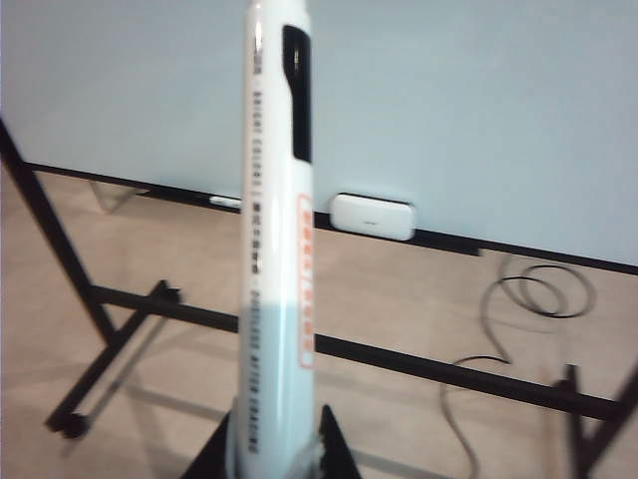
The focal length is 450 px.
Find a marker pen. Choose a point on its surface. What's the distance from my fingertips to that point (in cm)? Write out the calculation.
Where the fingertips would meet: at (282, 414), depth ≈ 9.6 cm
Marker pen: at (273, 429), depth ≈ 7.9 cm
Ahead = object depth - fingertip depth = 7.9 - 9.6 = -1.7 cm
Right of the fingertips ≈ 0.0 cm
Down from the fingertips ≈ -0.4 cm
Total distance = √(ahead² + right² + down²) = √((-1.7)² + 0.0² + (-0.4)²) = 1.7 cm
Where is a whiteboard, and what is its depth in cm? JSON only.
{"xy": [485, 114], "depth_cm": 58.3}
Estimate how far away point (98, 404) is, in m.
1.280
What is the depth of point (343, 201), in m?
0.710
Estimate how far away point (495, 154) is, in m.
0.612
